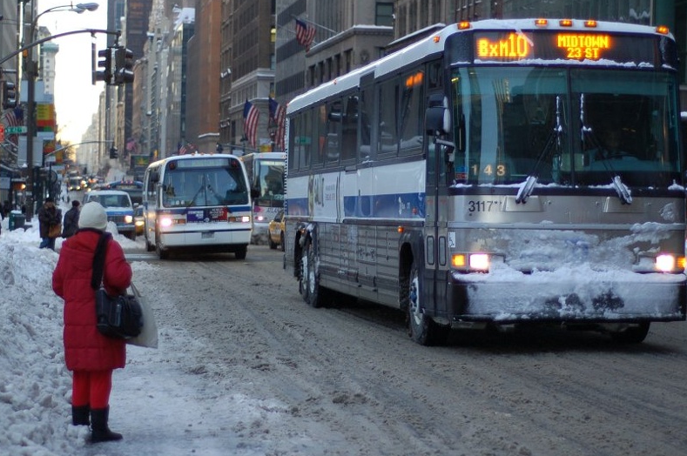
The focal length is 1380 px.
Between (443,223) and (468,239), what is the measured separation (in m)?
0.43

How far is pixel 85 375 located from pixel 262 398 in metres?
2.34

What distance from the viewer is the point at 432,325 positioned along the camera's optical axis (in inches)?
592

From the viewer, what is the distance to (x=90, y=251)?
8.87 m

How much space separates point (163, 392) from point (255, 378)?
1148 millimetres

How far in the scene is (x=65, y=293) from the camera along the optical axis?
29.3 feet

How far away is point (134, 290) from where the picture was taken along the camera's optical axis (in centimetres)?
916

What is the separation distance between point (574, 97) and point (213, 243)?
953 inches

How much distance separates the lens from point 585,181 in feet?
45.8

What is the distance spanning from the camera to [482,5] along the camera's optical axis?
66612 millimetres

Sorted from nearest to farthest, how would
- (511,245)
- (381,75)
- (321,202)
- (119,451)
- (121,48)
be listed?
(119,451) < (511,245) < (381,75) < (321,202) < (121,48)

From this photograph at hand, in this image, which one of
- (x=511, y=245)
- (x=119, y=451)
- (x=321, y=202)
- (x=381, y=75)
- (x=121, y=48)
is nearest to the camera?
(x=119, y=451)

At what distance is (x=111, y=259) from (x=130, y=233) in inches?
2083

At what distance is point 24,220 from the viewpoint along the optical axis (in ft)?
233

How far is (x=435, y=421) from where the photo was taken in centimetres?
992

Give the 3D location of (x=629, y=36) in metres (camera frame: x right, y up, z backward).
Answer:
(2.97, 1.99, -14.36)

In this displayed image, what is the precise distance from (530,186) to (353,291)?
540 centimetres

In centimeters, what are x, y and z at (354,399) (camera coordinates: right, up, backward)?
(9, -137, -1104)

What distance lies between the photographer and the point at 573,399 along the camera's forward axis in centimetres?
1088

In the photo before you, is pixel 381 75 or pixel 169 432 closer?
pixel 169 432

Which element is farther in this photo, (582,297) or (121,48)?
(121,48)

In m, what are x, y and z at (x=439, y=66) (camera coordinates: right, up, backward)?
(1.01, 1.70, -14.55)
